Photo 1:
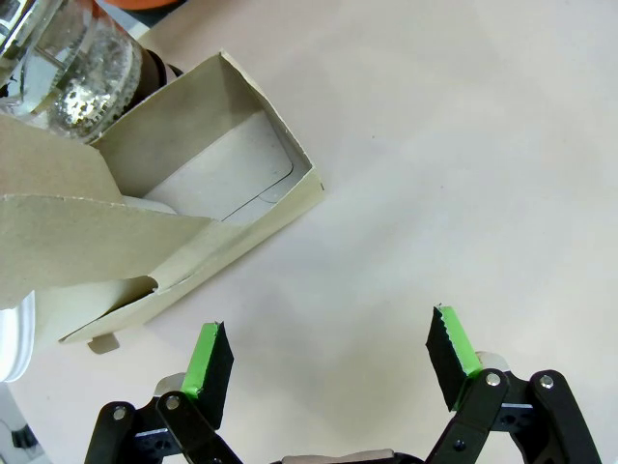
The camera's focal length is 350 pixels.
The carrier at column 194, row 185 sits 26 cm from the camera.
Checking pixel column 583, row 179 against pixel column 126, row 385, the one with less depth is pixel column 583, row 179.
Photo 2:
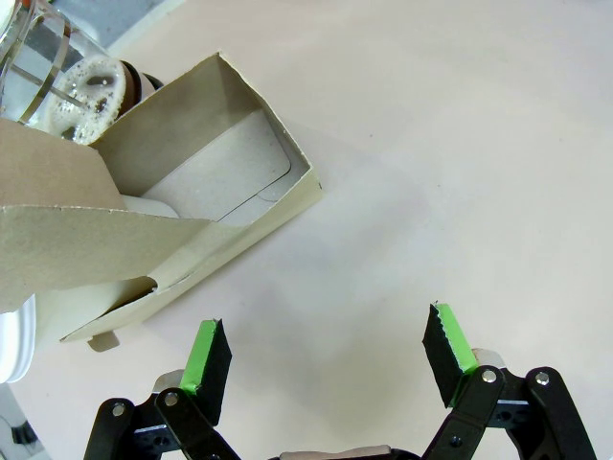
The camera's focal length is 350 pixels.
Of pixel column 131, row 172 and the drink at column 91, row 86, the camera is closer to the drink at column 91, row 86.
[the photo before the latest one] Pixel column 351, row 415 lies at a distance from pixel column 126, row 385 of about 19 cm.
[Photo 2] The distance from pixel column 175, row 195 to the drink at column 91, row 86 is 11 cm.
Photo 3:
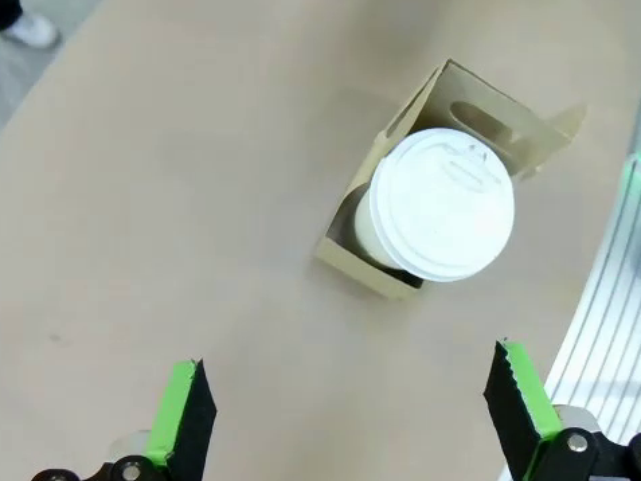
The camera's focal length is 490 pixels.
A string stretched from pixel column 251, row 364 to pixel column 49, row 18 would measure 154 cm.
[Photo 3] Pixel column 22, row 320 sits 40 cm from the camera.
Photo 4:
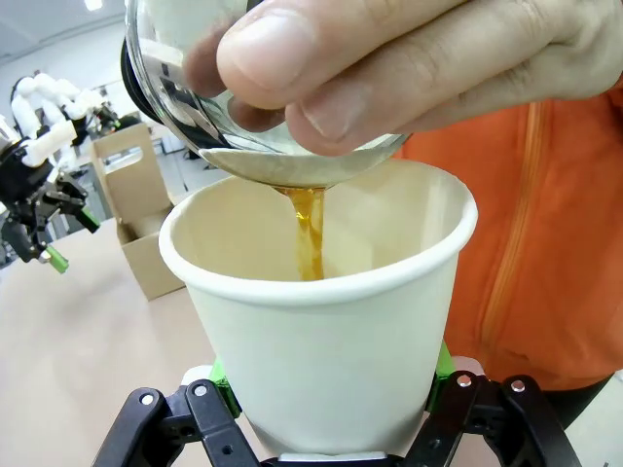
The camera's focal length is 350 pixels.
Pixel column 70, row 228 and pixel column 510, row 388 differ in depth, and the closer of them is pixel column 510, row 388.
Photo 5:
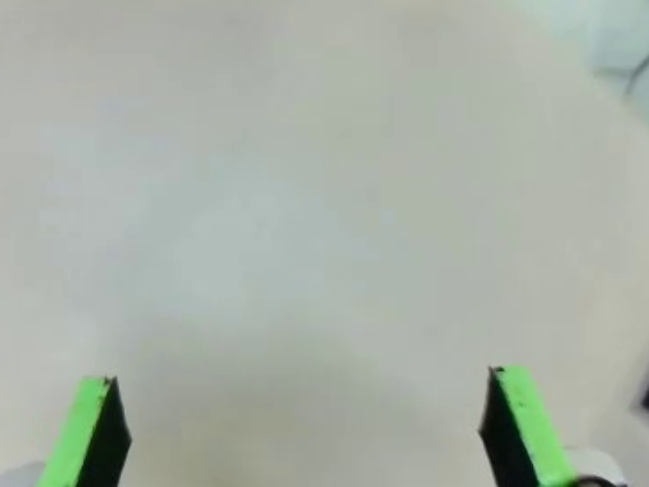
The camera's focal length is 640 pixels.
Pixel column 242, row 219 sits 31 cm from the camera.
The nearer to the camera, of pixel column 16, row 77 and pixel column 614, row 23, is pixel column 16, row 77.
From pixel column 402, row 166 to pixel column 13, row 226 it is 20 cm.
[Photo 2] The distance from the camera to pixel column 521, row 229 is 22 cm.
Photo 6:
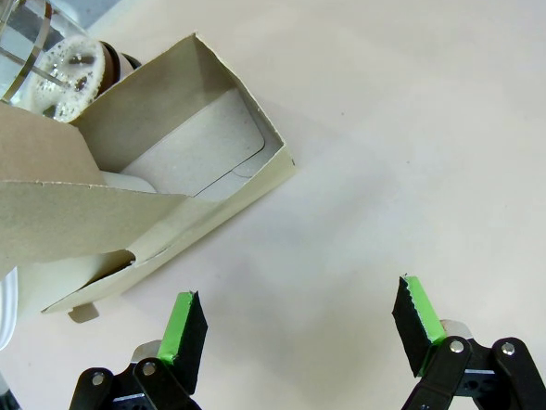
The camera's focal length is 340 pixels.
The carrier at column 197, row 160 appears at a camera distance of 26 cm.
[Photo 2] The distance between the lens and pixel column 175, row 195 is 26 cm.
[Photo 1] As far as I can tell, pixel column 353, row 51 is 25 cm from the camera.
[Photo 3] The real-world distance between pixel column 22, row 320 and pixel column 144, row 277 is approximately 13 cm.
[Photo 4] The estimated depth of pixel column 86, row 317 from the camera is 43 cm.
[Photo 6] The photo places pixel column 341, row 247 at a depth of 24 cm.
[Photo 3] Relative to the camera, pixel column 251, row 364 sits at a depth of 42 cm.
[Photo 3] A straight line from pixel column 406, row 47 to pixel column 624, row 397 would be 58 cm long.
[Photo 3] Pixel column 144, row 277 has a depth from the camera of 42 cm.
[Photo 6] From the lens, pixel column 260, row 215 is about 25 cm away.
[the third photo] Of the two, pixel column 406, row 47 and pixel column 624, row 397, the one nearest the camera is pixel column 406, row 47.
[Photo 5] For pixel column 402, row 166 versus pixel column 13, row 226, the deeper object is pixel column 402, row 166.
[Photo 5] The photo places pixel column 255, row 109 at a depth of 32 cm.
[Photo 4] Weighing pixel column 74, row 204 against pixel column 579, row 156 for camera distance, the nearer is pixel column 579, row 156.
